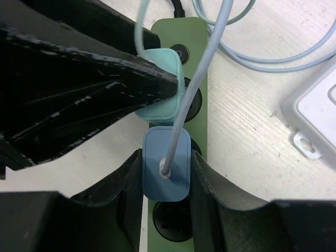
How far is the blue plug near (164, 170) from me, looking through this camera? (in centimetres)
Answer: 12.2cm.
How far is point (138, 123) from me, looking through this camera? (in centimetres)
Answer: 20.7cm.
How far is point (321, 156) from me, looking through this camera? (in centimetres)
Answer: 18.6cm.
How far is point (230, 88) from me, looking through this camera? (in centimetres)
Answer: 19.7cm.
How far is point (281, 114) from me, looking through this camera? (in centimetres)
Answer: 19.1cm.
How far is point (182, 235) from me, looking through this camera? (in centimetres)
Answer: 15.9cm.
